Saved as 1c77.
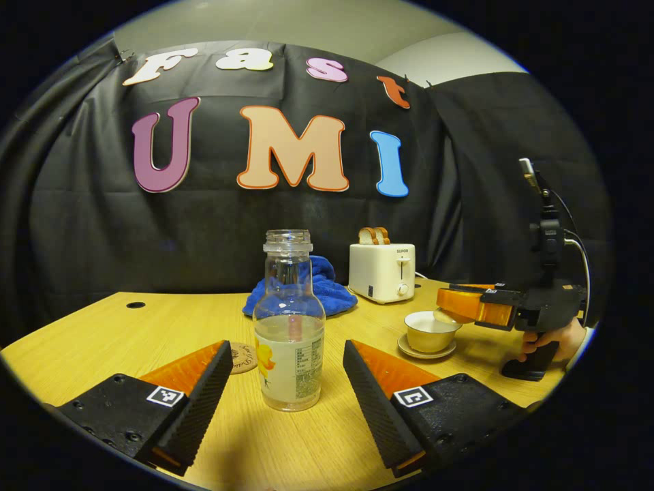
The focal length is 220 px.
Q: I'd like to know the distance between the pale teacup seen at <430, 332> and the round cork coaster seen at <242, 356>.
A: 0.243 metres
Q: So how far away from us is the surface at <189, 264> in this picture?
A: 0.508 metres
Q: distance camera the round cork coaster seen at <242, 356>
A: 0.236 metres
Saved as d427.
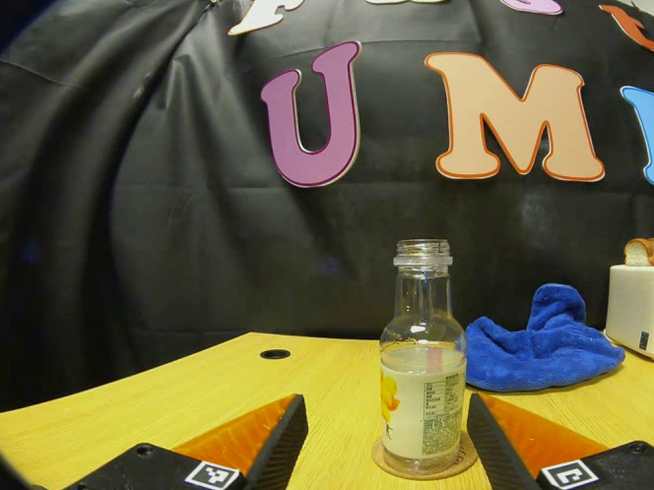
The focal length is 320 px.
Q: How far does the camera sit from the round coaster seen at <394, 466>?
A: 0.170 metres
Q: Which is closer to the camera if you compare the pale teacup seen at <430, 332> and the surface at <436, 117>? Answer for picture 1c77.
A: the pale teacup seen at <430, 332>
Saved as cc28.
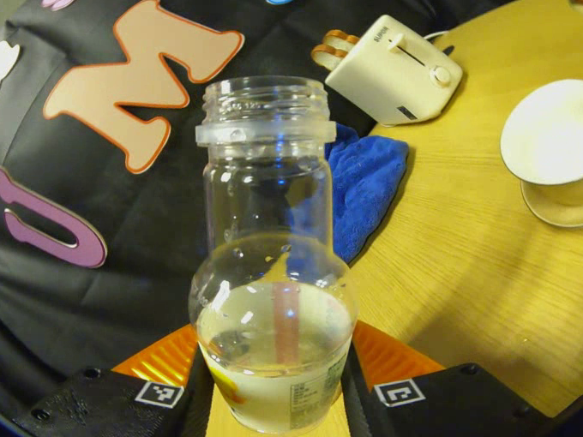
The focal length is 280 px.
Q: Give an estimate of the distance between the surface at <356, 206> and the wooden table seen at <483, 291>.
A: 0.199 metres
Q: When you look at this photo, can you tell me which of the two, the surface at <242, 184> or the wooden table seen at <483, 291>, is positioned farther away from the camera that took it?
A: the wooden table seen at <483, 291>
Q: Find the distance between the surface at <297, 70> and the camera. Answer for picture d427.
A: 0.610 metres
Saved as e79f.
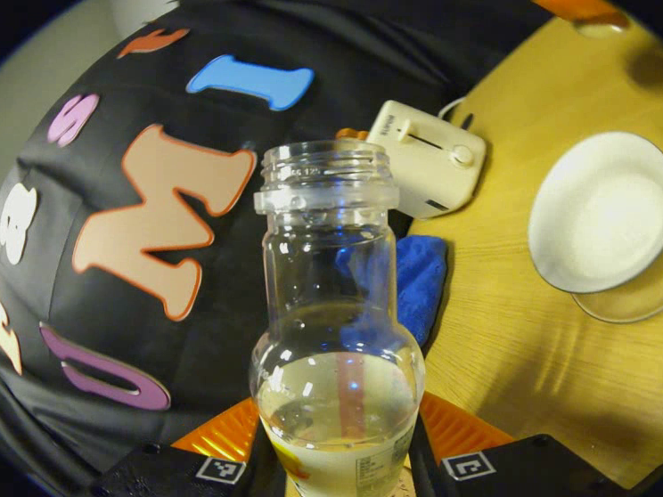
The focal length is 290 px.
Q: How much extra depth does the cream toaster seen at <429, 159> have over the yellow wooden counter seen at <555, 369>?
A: 0.179 metres
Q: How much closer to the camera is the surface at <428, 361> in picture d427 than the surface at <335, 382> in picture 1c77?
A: 0.039 metres
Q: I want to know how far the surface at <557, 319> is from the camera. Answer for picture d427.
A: 0.402 metres
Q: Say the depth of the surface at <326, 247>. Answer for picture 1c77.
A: 0.653 metres
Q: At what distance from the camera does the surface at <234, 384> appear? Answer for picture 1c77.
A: 0.173 metres
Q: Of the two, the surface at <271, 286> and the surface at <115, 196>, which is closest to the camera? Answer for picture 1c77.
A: the surface at <271, 286>
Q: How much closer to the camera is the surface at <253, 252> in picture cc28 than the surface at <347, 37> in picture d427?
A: 0.489 metres
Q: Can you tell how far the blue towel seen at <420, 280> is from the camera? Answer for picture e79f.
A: 0.300 metres
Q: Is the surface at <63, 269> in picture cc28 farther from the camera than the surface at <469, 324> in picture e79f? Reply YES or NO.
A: YES
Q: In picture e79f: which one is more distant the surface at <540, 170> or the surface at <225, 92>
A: the surface at <225, 92>
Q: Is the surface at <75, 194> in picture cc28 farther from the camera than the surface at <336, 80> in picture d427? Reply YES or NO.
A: NO
